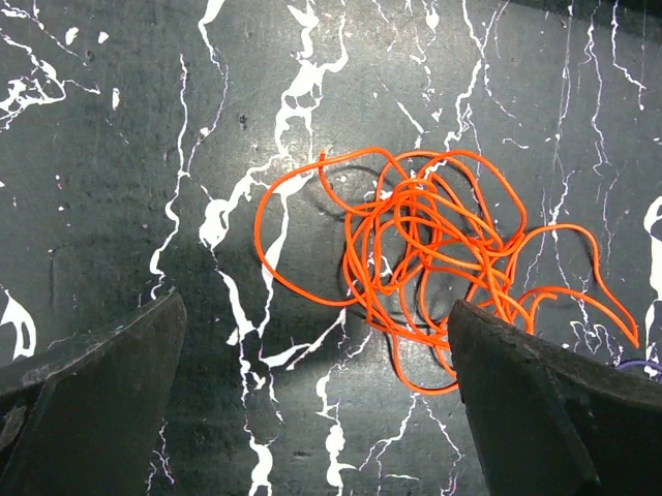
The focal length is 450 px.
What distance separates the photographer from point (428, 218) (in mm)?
201

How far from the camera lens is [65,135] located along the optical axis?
0.572 feet

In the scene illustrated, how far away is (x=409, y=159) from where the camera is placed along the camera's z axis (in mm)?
200

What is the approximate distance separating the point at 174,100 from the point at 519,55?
0.512ft

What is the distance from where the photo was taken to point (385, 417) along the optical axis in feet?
0.671

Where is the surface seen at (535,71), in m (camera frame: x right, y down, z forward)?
(0.095, -0.082, 0.209)

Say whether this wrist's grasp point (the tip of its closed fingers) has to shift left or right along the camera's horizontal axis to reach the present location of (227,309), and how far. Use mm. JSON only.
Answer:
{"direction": "left", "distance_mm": 38}

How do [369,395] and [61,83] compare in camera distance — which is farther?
[369,395]

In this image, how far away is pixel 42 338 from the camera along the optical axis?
0.578 feet

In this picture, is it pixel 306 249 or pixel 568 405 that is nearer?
pixel 568 405

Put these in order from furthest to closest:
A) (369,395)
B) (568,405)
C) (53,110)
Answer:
1. (369,395)
2. (53,110)
3. (568,405)

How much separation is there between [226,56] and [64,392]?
0.489ft

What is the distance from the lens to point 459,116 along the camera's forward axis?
0.668 feet

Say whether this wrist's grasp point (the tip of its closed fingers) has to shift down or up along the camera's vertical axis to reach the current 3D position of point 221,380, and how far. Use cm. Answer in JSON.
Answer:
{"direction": "down", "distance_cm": 3.8}

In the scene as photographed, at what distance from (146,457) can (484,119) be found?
7.41 inches

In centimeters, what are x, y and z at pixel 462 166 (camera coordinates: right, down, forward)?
(5.9, -3.7, 20.3)

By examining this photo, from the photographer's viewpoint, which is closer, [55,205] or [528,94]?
[55,205]

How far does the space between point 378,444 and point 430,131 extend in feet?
0.474

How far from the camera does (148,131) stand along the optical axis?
0.180m

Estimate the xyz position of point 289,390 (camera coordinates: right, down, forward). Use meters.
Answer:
(-0.019, 0.063, 0.196)

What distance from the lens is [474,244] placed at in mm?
196

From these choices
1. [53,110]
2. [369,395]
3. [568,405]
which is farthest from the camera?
[369,395]

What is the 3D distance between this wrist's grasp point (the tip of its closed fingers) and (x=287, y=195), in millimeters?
61

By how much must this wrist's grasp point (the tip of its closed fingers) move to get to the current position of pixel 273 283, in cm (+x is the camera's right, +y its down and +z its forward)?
(-1.9, -0.4, 4.3)

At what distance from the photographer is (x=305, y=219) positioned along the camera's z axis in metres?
0.193

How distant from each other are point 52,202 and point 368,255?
5.20 inches

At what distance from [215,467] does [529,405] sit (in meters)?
0.149
